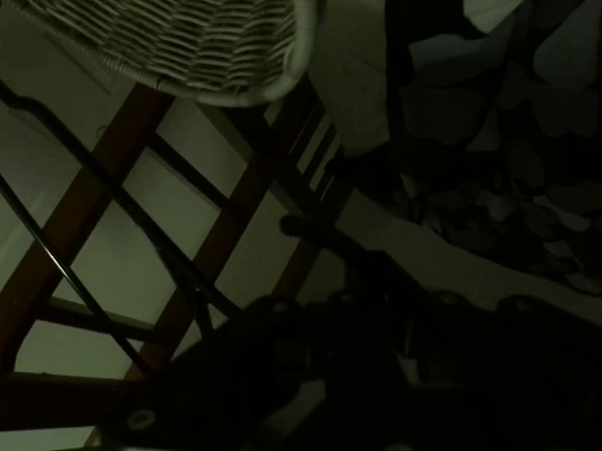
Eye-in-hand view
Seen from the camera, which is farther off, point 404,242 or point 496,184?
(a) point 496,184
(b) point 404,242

b

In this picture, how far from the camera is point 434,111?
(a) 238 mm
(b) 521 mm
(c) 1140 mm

b

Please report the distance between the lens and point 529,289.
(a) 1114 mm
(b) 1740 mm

a

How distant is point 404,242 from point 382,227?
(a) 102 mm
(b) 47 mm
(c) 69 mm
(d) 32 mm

c

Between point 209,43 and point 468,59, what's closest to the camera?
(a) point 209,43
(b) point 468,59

a

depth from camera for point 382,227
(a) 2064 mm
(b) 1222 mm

b

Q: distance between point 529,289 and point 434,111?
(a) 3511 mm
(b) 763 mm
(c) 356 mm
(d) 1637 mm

b

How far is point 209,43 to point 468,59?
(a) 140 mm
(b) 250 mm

b

